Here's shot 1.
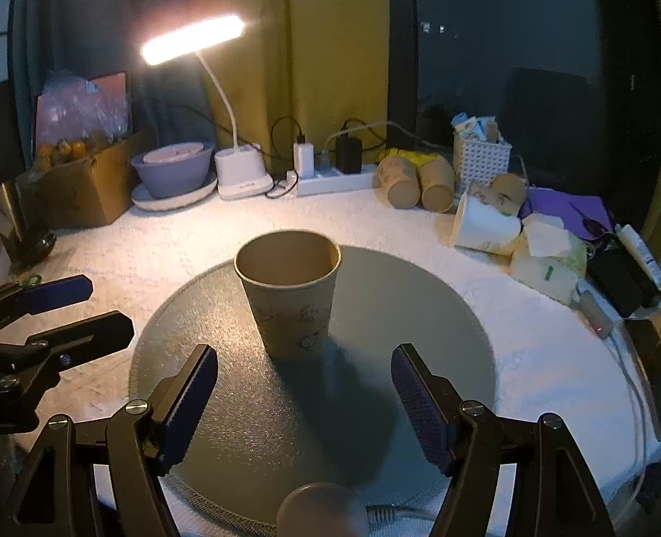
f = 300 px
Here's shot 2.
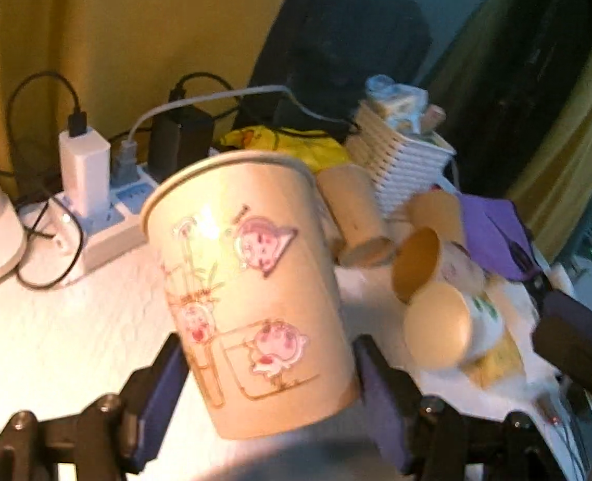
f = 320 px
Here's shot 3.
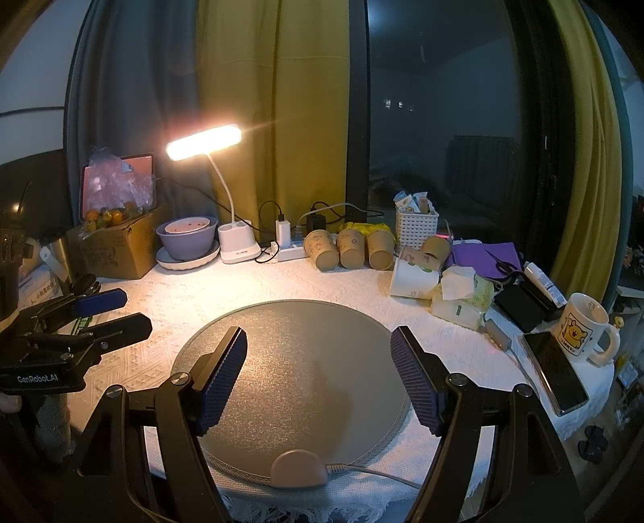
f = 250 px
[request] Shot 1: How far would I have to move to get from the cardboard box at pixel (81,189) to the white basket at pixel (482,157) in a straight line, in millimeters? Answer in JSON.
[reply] {"result_mm": 716}
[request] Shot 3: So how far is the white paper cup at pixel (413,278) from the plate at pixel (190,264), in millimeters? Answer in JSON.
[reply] {"result_mm": 486}
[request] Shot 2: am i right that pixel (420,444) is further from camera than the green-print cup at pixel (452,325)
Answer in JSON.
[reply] {"result": false}
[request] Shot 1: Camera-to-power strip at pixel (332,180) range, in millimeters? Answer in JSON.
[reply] {"result_mm": 522}
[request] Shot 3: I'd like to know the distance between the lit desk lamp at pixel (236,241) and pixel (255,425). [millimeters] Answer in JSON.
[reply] {"result_mm": 471}
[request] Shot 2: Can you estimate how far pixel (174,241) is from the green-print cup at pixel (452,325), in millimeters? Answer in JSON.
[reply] {"result_mm": 226}
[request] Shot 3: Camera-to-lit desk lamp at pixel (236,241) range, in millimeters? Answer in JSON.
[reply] {"result_mm": 603}
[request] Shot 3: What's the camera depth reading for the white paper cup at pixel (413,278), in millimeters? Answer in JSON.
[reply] {"result_mm": 414}
